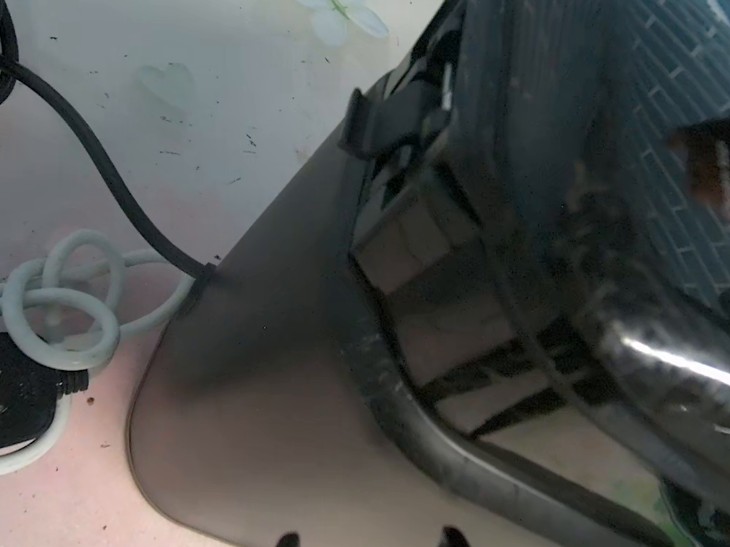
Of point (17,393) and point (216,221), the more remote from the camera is point (216,221).
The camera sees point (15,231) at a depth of 0.231 meters.
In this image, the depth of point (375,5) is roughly 0.448 meters.
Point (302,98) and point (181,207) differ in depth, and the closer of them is point (181,207).
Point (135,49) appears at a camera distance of 0.296 meters.
